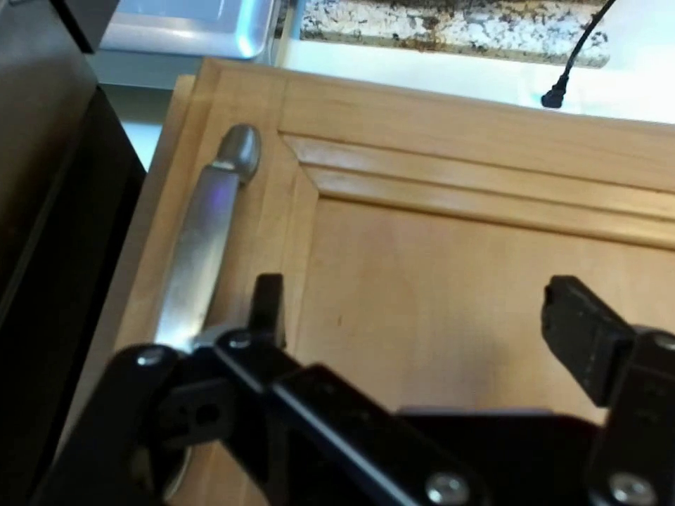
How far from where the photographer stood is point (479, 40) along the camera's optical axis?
709mm

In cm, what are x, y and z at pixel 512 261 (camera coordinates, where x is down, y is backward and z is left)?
(0.3, -21.3, -7.1)

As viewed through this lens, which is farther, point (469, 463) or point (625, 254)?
point (625, 254)

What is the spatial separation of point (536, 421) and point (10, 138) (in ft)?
0.524

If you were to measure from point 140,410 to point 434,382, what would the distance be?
12.1 cm

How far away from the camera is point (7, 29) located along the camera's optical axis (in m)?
0.147

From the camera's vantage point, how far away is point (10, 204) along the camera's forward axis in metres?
0.154

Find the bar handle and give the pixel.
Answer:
[198, 247]

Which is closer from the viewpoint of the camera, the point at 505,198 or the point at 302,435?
the point at 302,435

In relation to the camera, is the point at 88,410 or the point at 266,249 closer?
the point at 88,410

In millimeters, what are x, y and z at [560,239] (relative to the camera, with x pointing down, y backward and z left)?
(-5, -218, -93)

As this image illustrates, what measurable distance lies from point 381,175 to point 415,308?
5.8cm

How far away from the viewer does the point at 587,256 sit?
0.709 feet

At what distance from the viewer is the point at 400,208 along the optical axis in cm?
22.0

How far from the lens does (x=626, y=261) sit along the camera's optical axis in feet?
0.709

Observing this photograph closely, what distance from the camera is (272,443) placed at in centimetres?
9.8

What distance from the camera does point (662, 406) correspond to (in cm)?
9.1

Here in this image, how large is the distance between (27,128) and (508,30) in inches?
27.60
